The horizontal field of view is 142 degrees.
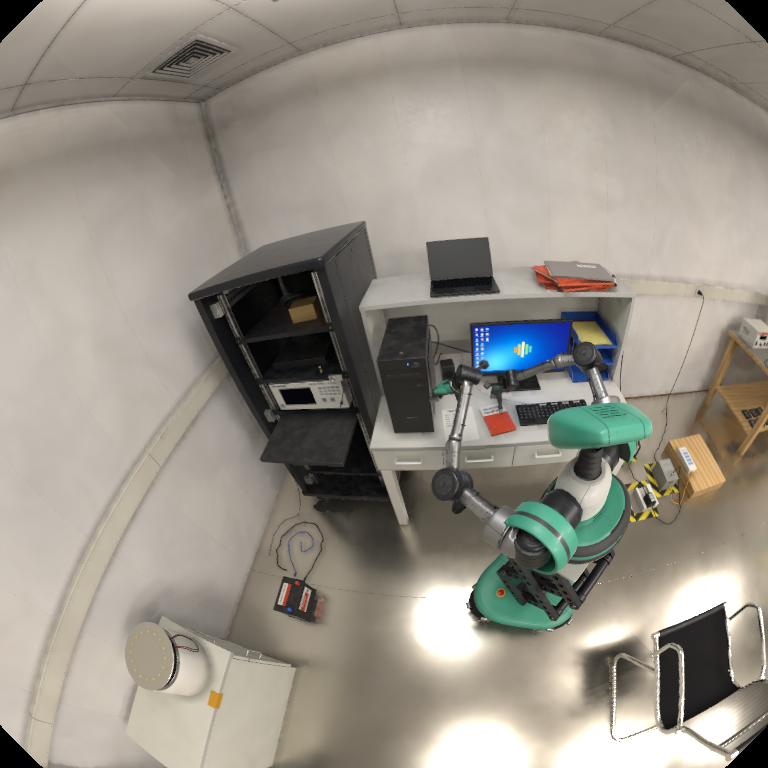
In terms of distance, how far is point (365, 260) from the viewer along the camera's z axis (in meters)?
1.549

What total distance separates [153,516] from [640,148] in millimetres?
3431

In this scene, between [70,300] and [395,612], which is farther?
[395,612]

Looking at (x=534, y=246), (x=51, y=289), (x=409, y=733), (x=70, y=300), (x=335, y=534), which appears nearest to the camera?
(x=51, y=289)

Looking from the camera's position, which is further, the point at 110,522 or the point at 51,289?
the point at 110,522

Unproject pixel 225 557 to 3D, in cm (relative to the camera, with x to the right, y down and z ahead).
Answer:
(-98.8, 108.2, 154.4)

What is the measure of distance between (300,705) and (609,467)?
189.3 centimetres

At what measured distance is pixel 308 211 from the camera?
172.7 cm

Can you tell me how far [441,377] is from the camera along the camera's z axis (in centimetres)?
164.5

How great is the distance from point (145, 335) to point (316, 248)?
93.4 centimetres

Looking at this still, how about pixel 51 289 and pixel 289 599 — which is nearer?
pixel 51 289

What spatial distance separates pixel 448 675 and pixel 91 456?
196.3 cm

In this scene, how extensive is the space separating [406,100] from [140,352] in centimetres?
192.3

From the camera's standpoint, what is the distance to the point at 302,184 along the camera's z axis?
1611 mm

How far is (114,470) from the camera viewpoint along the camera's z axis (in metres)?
0.947

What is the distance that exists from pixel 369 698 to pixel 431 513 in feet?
4.098

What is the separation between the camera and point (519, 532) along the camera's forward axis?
1.981ft

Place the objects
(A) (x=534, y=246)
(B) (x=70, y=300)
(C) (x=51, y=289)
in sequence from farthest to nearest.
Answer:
(A) (x=534, y=246), (B) (x=70, y=300), (C) (x=51, y=289)

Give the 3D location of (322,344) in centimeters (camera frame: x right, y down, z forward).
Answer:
(-32.4, -20.8, 160.1)

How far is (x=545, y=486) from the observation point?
1.849 metres

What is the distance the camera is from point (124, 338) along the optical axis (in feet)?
3.445

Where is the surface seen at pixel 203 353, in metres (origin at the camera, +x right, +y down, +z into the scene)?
(-1.051, -0.178, 1.587)

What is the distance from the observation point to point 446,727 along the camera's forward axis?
82.1 centimetres
